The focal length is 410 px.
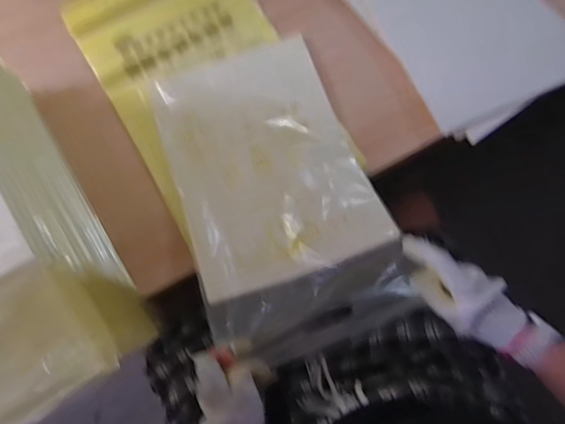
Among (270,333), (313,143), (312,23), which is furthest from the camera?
(312,23)

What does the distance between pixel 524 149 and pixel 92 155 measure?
5.182 ft

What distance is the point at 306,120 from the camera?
24.43 inches

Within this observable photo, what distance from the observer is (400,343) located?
56.6cm

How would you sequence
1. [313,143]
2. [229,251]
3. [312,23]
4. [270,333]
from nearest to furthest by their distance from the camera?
[270,333], [229,251], [313,143], [312,23]

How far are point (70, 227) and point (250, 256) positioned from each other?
209 mm

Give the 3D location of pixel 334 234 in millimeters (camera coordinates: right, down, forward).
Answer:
(67, 30, 534)

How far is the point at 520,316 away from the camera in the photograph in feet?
1.455

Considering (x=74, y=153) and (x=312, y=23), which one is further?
(x=312, y=23)

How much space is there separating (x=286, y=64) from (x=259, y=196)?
241 mm

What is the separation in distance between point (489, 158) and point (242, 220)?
1502mm

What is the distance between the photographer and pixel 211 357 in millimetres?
449

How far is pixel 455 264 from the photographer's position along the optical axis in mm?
456

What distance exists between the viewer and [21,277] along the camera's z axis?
0.991ft

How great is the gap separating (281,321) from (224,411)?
4.47 inches

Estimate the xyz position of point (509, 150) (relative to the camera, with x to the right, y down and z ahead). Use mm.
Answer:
(902, -245, 1645)

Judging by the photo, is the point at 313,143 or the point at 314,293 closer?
the point at 314,293

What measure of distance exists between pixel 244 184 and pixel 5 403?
345 millimetres

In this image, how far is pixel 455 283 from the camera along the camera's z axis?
45.9cm

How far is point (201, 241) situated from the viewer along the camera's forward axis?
1.783ft

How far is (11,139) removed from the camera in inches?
16.66

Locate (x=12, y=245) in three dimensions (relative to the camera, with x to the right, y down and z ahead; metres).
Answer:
(-0.201, 0.025, 0.308)

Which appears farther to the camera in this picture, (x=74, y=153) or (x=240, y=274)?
(x=74, y=153)
